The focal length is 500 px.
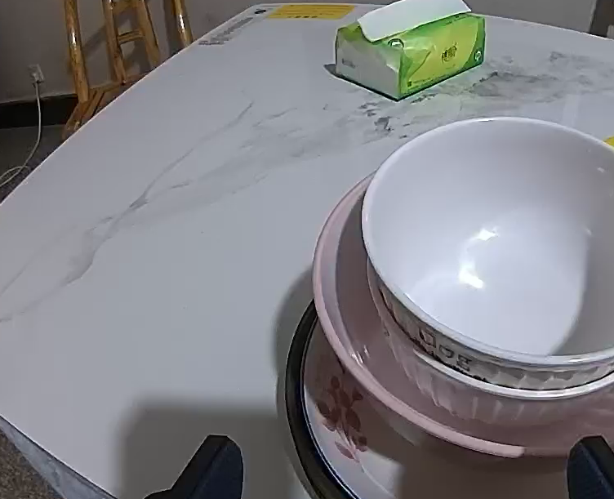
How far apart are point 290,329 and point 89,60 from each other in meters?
1.767

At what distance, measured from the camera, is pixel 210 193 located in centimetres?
40.0

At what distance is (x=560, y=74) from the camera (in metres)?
0.477

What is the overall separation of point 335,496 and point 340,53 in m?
0.431

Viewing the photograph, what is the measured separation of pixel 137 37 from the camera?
1330 millimetres

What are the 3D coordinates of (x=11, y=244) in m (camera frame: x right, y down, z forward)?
(-0.280, -0.013, 0.415)

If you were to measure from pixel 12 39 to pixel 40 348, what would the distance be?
213.3 cm

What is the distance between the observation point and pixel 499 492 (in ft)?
0.574

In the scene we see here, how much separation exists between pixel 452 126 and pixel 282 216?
7.49 inches

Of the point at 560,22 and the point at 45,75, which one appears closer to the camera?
the point at 560,22

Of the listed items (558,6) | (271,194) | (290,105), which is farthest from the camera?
(558,6)

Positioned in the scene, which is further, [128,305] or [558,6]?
[558,6]

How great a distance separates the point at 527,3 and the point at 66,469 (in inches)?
49.24

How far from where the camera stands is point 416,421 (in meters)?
0.128

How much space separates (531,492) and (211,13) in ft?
5.018

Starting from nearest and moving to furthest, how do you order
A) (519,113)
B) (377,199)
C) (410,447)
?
(377,199) → (410,447) → (519,113)

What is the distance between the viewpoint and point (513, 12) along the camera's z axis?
41.72 inches

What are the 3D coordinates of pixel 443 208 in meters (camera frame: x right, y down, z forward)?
(0.054, -0.017, 0.196)

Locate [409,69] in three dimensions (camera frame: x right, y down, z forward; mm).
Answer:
(88, -169, 438)

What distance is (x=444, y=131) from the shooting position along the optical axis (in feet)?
0.616

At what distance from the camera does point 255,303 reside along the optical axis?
0.307 meters

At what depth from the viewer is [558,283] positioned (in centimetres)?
18.9

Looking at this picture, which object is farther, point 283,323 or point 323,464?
point 283,323
